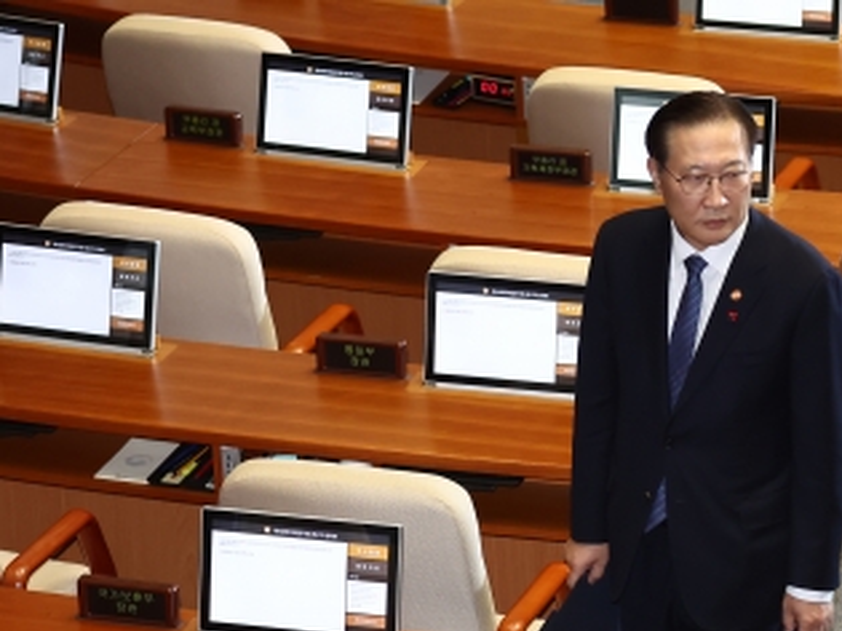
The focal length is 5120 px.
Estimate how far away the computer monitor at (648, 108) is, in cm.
1173.4
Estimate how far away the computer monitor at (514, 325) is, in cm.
1022.7
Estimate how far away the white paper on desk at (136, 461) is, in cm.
1075.0
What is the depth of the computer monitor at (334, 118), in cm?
1211.7
